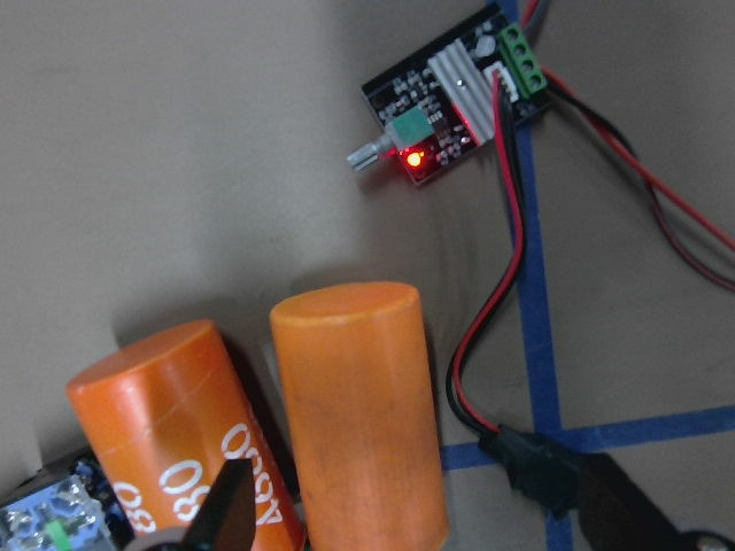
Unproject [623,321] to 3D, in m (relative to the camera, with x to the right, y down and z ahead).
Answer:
(0.089, 0.016, 0.188)

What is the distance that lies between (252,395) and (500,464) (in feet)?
0.312

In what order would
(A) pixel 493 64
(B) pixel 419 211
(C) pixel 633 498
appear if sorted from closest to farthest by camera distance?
(C) pixel 633 498
(A) pixel 493 64
(B) pixel 419 211

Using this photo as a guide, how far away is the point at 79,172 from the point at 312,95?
0.271 feet

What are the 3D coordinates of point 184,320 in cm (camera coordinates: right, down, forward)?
(-6.6, 1.5, 18.8)

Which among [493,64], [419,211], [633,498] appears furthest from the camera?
[419,211]

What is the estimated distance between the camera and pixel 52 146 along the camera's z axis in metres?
0.177

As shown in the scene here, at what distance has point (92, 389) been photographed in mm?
148

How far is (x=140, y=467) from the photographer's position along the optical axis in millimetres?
151

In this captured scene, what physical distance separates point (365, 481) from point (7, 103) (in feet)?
0.551

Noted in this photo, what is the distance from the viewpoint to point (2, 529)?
177 mm

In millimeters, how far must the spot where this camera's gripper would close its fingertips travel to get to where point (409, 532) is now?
22

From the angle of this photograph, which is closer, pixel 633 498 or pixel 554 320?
pixel 633 498

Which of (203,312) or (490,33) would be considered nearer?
(490,33)

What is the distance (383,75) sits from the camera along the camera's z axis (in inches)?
6.62

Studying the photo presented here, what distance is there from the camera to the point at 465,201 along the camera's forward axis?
18.0cm

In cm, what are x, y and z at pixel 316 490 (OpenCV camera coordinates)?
(-1.7, 6.6, 16.5)

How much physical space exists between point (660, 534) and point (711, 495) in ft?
0.389

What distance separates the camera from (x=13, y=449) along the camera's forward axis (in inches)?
7.76

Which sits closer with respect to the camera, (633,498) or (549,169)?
(633,498)

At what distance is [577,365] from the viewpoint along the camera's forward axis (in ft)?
0.627

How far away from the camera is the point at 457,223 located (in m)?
0.181

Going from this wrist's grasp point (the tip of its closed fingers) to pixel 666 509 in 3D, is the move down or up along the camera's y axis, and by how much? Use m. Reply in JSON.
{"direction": "down", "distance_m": 0.031}

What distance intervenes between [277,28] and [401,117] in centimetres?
5.1

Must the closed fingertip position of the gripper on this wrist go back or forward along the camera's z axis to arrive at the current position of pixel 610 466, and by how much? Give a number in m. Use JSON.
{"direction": "back", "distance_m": 0.025}

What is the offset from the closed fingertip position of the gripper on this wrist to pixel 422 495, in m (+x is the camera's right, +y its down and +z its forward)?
(0.004, 0.010, 0.006)
